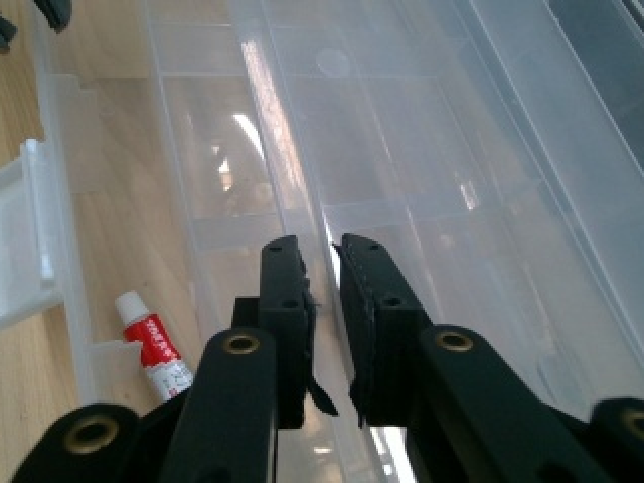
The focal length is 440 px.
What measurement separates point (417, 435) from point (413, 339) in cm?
1.6

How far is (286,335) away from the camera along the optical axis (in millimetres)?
79

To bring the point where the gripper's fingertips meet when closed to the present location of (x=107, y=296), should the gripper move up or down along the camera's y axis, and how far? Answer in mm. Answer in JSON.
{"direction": "down", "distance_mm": 26}

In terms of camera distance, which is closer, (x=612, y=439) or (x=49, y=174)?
(x=612, y=439)

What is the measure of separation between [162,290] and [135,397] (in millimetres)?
63

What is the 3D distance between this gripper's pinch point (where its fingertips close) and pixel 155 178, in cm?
21.4

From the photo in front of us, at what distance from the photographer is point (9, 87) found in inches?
10.73

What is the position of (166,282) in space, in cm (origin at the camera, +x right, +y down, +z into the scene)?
(-9.6, 2.5, 26.3)

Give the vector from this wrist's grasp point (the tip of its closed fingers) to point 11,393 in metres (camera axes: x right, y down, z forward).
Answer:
(-0.157, 0.071, 0.096)

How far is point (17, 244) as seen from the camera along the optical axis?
0.580 feet

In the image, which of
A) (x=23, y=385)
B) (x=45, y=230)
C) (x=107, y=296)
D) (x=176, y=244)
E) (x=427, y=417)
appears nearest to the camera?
(x=427, y=417)

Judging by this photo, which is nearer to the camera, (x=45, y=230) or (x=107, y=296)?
(x=45, y=230)

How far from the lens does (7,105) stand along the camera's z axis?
26.7cm

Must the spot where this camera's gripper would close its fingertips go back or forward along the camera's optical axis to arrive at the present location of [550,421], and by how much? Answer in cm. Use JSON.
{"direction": "back", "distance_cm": 5.8}

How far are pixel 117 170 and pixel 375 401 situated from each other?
0.844 ft

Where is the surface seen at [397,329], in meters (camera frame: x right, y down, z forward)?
(0.013, 0.016, 0.079)

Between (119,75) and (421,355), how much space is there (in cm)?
32.2

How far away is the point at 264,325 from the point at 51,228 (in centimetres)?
12.8

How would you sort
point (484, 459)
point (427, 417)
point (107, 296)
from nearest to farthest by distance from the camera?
point (484, 459) < point (427, 417) < point (107, 296)

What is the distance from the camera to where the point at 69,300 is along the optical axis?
0.154m

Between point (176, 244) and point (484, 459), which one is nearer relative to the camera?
point (484, 459)

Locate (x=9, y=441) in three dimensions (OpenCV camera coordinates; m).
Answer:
(-0.154, 0.099, 0.201)

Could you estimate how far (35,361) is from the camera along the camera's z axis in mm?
219

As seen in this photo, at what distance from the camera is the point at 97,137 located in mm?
281

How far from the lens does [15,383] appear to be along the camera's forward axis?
0.211 m

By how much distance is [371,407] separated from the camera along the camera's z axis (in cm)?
8.1

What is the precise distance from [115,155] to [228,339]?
0.255 m
